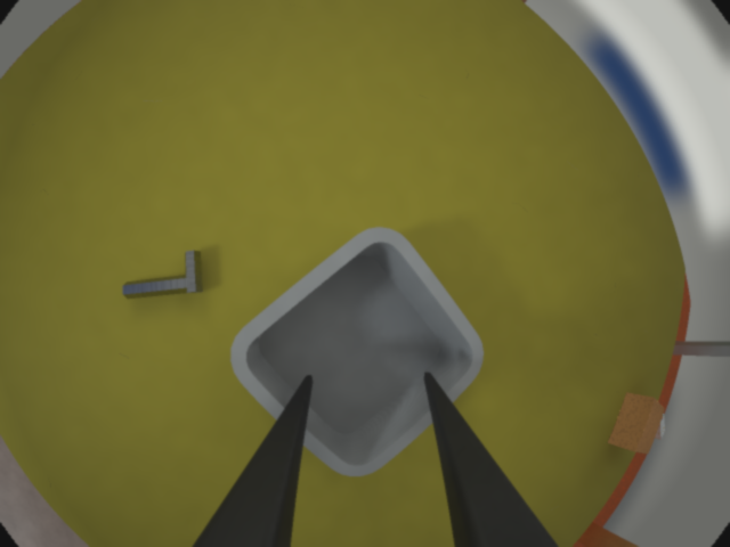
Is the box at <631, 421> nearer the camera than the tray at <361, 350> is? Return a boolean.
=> False
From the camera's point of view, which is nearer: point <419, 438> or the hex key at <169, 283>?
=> hex key at <169, 283>
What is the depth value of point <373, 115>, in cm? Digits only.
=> 17
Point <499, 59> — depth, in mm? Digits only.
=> 213
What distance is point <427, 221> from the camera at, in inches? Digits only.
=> 7
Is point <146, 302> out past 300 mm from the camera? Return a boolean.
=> False
